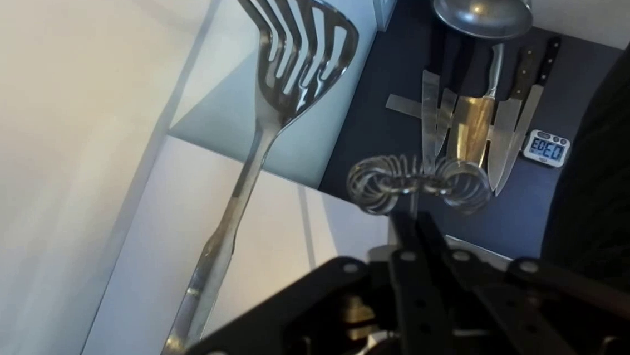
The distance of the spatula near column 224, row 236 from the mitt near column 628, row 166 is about twenty-three centimetres.
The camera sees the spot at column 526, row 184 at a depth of eighty-seven centimetres.
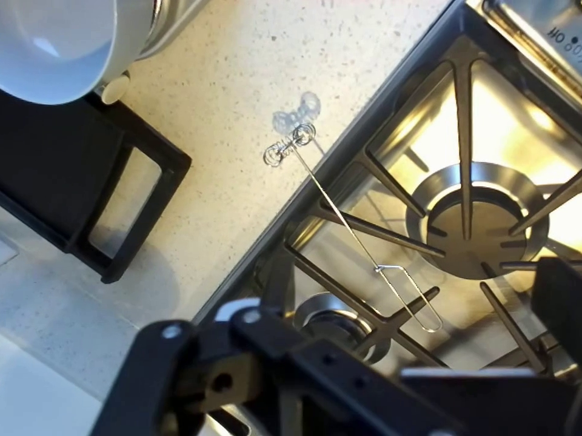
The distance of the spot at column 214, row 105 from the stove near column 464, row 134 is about twenty-four centimetres.
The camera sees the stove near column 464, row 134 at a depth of thirty-two centimetres.
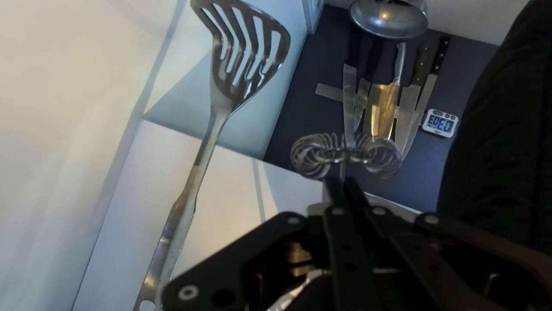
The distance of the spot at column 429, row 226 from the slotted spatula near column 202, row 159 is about nineteen centimetres.
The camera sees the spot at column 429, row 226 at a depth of eleven centimetres.
